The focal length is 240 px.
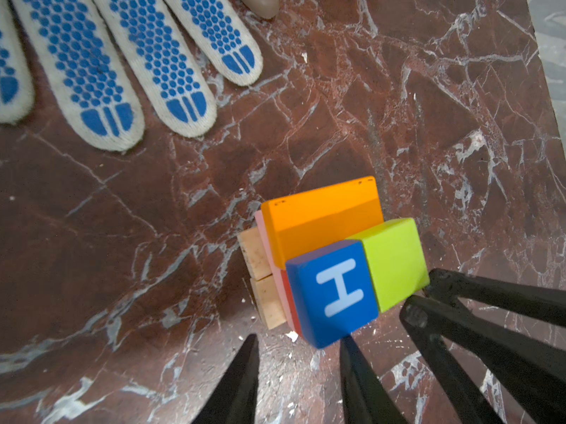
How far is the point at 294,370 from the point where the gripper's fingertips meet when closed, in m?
0.06

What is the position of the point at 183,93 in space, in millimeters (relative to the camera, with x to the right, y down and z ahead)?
(-51, -58, 127)

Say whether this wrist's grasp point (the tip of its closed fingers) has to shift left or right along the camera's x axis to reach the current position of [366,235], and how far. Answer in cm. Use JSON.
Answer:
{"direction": "right", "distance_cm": 3.0}

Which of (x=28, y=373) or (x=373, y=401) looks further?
(x=28, y=373)

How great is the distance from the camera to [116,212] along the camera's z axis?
0.12 metres

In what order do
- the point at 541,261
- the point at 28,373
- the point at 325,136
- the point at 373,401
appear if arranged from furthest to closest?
the point at 541,261, the point at 325,136, the point at 28,373, the point at 373,401

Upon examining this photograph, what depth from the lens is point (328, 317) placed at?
8.6cm

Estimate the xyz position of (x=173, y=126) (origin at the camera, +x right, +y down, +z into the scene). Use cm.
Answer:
(-5.5, -4.1, 12.5)

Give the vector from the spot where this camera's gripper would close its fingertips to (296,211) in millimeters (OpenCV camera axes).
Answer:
(1, -51, 8)

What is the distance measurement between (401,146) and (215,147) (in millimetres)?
142

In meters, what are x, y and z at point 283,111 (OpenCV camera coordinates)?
(0.001, -0.060, 0.151)

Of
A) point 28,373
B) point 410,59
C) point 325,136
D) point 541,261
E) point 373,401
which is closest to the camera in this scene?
point 373,401

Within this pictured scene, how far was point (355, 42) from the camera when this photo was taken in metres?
0.18

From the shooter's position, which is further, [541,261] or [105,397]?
[541,261]

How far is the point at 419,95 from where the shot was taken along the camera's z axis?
196 millimetres

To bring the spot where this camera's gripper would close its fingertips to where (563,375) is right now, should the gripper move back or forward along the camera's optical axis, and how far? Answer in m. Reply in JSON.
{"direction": "back", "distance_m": 0.031}

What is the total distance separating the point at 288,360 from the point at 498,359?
102 mm

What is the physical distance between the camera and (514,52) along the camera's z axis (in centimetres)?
25.6

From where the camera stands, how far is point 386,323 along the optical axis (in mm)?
167

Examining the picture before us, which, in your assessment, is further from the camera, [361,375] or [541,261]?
[541,261]

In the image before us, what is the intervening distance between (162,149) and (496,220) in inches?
11.45

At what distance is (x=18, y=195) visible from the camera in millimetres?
107

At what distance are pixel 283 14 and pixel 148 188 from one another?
0.13 metres

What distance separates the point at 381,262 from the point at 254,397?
67 millimetres

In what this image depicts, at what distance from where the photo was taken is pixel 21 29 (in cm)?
10.9

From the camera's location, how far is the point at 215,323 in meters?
0.13

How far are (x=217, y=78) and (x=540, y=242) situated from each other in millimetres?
358
